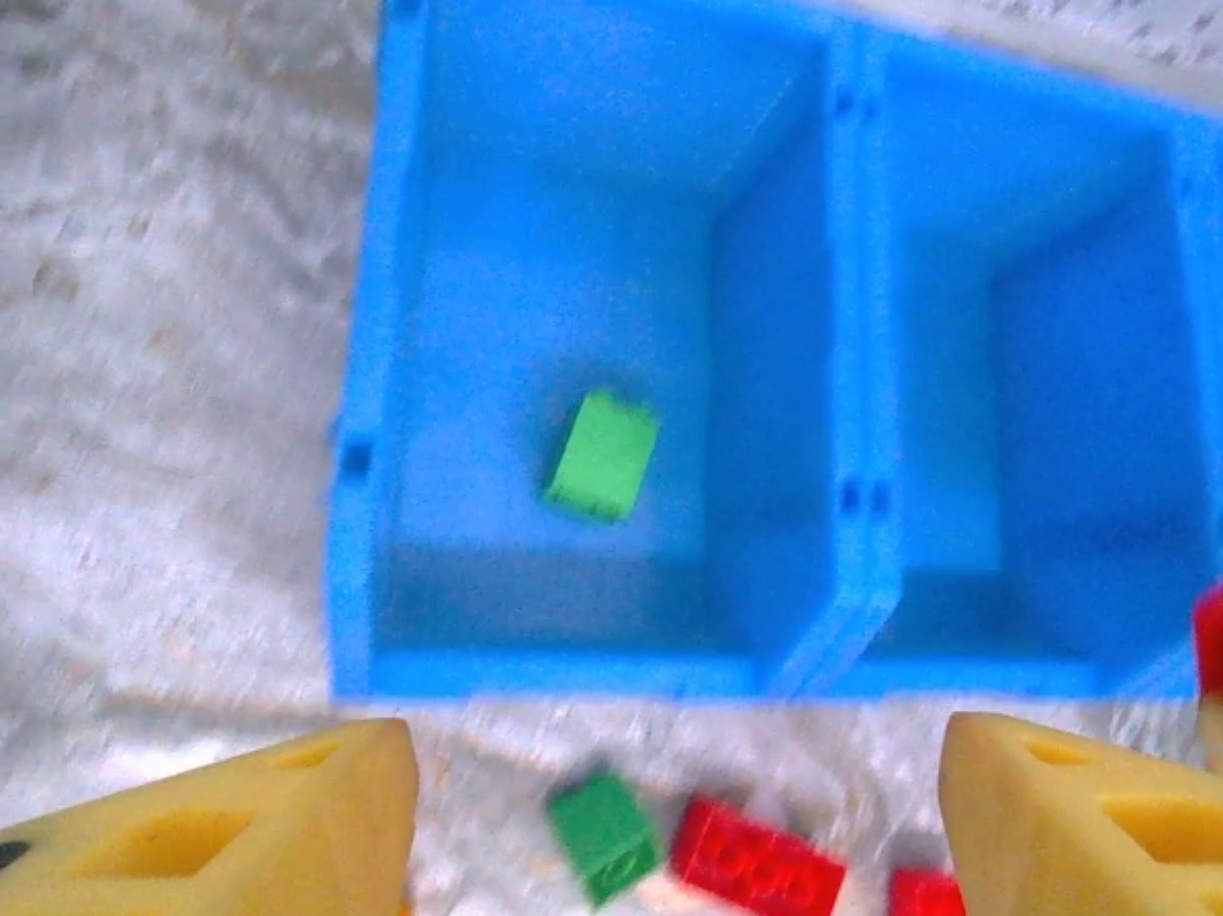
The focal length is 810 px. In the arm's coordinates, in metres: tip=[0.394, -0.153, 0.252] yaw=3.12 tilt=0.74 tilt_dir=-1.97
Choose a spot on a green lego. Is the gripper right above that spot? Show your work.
Green lego: pixel (610, 442)
Spot straight below the gripper: (501, 688)
Offset right in the picture: about 0.039 m
Offset up in the picture: about 0.088 m
Picture right, in the arm's axes = (cos(yaw), sin(yaw)) = (cos(3.12), sin(3.12)) = (-1.000, 0.022)
Picture up, in the arm's axes = (-sin(yaw), cos(yaw)) = (-0.022, -1.000)
Move = offset right * picture right + offset up * picture up = 0.039 * (-1.000, 0.022) + 0.088 * (-0.022, -1.000) = (-0.041, -0.087) m
Goal = tip + move = (0.394, -0.153) + (-0.041, -0.087) = (0.353, -0.240) m
Distance to move = sqrt((-0.041)^2 + (-0.087)^2) = 0.096 m
Lined up (within 0.02 m)? 0.096 >= 0.02, so no
